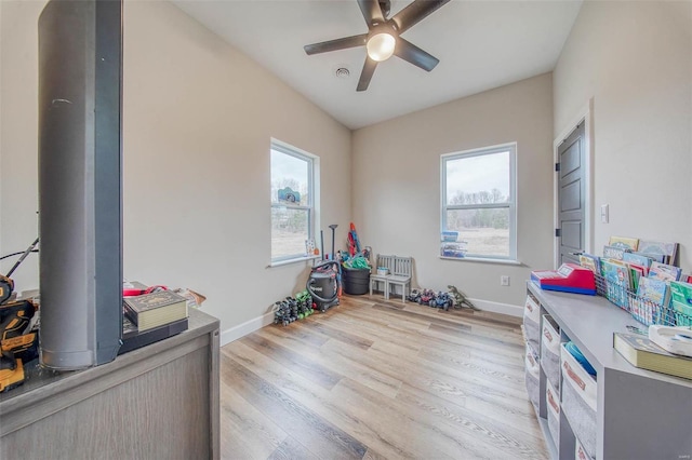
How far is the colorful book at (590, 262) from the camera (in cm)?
128.8
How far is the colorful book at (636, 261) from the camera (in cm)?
111.5
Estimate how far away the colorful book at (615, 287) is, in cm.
108.1
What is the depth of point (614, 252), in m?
1.305
